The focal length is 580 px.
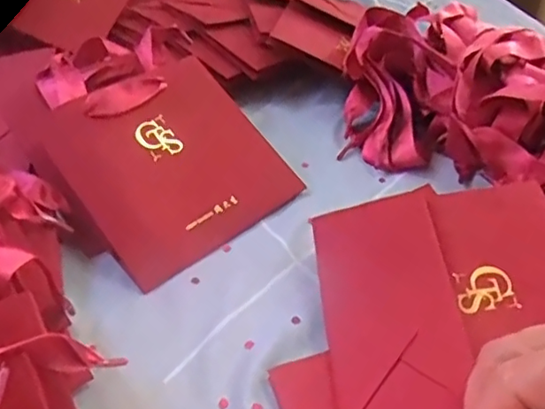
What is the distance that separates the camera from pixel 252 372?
0.31m

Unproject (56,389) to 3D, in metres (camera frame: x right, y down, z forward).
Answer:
(-0.091, 0.078, 0.244)

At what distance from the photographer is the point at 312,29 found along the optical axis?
537 mm

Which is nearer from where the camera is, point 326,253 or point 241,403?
point 241,403

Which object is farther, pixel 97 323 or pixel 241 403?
pixel 97 323

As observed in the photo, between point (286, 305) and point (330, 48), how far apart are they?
0.27 m

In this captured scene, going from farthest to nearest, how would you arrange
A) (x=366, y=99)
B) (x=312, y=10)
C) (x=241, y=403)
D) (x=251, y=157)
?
(x=312, y=10)
(x=366, y=99)
(x=251, y=157)
(x=241, y=403)

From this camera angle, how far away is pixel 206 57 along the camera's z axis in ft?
1.73

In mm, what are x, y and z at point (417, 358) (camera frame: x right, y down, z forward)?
(72, 77, 291)

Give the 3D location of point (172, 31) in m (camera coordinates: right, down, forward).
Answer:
(-0.086, -0.150, 0.505)

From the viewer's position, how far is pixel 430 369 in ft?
0.94

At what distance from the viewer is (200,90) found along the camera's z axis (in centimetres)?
44.3

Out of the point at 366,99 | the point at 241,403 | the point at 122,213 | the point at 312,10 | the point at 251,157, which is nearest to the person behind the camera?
the point at 241,403

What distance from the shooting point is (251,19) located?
551 mm

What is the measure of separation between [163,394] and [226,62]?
0.31 metres

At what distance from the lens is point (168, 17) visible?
55.1cm

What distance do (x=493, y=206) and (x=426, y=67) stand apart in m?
0.17

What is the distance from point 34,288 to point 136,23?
329 millimetres

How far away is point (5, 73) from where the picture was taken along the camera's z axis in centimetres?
49.1

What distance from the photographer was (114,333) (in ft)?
1.12

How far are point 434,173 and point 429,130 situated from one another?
53 millimetres

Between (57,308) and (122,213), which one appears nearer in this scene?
(57,308)

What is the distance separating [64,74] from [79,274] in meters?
0.15
